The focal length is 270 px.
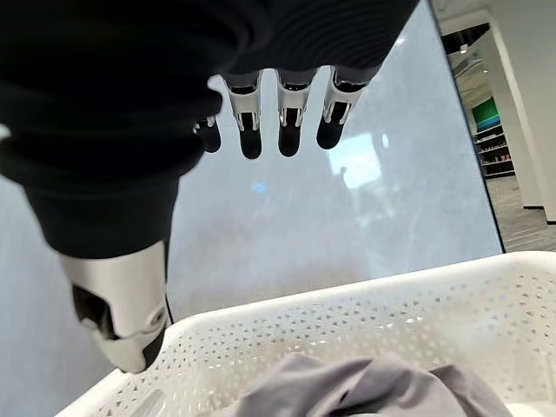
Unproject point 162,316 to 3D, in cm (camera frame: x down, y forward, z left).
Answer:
(3.4, 9.7, 3.6)

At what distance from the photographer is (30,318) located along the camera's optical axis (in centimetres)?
51.4

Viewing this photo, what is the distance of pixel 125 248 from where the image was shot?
0.213ft

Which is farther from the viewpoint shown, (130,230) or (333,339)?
(333,339)

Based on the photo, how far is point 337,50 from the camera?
0.239 feet

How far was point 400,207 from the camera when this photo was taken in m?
0.535

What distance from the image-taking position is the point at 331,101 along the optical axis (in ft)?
0.439

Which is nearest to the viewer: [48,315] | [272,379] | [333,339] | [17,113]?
[17,113]

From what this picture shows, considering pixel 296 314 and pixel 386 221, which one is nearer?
pixel 296 314

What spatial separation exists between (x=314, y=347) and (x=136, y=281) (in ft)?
0.931

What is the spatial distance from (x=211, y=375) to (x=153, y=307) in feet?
0.962

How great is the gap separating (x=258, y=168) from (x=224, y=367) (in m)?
0.346

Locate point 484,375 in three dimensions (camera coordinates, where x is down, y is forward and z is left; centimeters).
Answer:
(15.5, 27.1, -22.1)

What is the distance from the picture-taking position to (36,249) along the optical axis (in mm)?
519

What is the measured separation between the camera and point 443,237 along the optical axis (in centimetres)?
53.2

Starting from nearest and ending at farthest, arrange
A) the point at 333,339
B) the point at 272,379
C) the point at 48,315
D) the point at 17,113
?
the point at 17,113
the point at 272,379
the point at 333,339
the point at 48,315

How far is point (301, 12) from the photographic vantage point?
61 millimetres

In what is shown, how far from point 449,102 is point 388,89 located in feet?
0.413

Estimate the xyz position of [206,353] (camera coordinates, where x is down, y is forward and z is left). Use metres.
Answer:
(0.160, 0.331, 0.070)

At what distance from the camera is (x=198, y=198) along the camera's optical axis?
520 mm

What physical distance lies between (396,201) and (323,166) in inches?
6.22

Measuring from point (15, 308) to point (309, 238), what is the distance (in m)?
0.575

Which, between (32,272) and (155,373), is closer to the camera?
(155,373)
